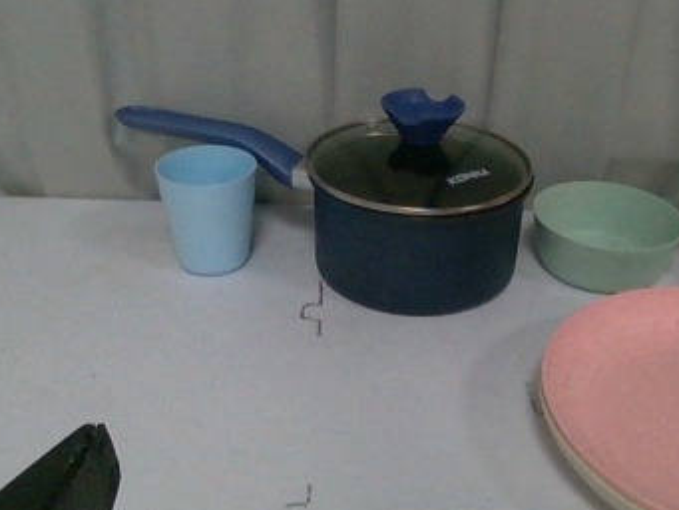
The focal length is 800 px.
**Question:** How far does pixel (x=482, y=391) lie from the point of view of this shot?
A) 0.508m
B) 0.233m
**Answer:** A

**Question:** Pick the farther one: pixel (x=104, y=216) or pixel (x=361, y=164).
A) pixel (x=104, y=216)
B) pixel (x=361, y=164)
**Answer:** A

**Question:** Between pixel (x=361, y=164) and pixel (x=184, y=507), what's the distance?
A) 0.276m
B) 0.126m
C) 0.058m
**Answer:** A

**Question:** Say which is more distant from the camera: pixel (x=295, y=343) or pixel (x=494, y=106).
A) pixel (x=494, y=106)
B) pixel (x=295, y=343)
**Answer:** A

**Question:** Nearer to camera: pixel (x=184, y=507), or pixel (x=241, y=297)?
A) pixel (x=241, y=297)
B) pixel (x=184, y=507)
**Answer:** B

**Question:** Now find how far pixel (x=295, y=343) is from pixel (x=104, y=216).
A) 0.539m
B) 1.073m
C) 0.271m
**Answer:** C

